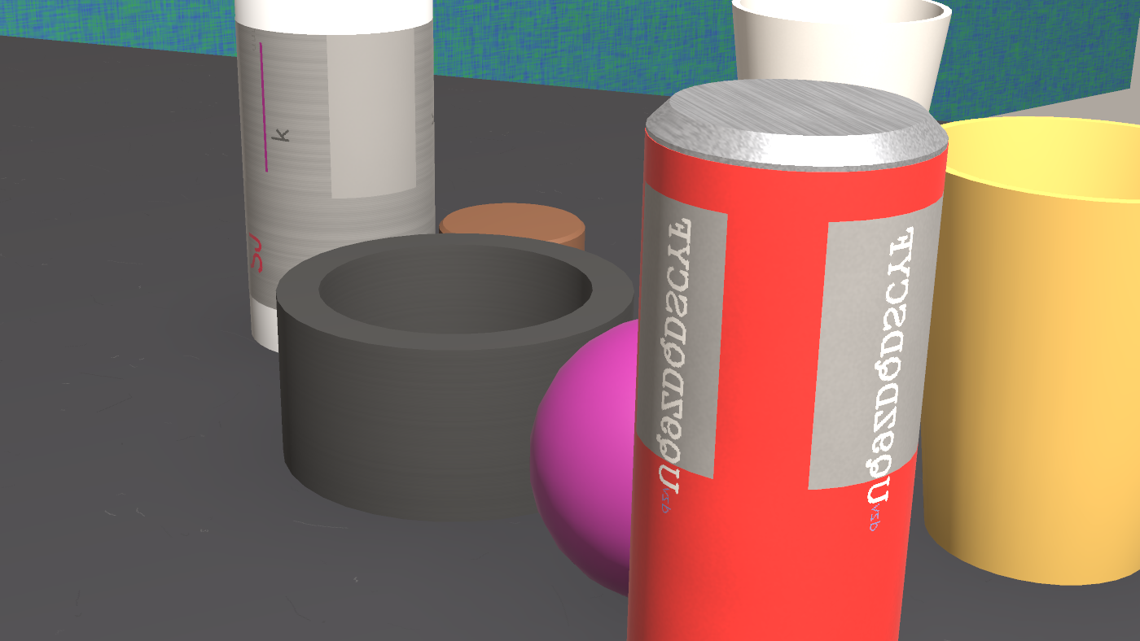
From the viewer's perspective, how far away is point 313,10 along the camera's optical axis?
49.2 centimetres

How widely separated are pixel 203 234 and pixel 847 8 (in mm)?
274

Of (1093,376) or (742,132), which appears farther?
(1093,376)

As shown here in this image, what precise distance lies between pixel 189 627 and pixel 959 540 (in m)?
0.189

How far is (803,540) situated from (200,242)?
0.409 meters

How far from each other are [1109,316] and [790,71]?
0.831ft

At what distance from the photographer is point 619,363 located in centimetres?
36.5

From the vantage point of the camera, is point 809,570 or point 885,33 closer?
point 809,570

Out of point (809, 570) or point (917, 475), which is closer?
point (809, 570)

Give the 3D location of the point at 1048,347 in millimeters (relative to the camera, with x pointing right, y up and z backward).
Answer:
(109, -6, -374)

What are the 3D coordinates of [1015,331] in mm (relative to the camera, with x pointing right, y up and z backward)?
(102, -3, -377)

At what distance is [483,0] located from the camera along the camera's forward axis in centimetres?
377.1

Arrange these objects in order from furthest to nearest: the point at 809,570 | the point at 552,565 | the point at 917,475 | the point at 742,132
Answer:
the point at 917,475, the point at 552,565, the point at 809,570, the point at 742,132

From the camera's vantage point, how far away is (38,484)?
44.3 centimetres

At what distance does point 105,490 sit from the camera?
1.445 ft

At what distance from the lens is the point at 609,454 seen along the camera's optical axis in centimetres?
35.6

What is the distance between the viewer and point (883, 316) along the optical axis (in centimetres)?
27.8

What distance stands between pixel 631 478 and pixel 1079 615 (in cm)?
11.8

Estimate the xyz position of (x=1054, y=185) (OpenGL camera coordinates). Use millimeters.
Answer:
(128, 36, -433)

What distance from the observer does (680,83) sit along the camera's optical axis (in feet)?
13.883

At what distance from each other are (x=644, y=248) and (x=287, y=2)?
0.238 meters

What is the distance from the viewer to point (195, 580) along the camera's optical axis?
1.298ft

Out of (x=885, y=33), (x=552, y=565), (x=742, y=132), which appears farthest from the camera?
(x=885, y=33)
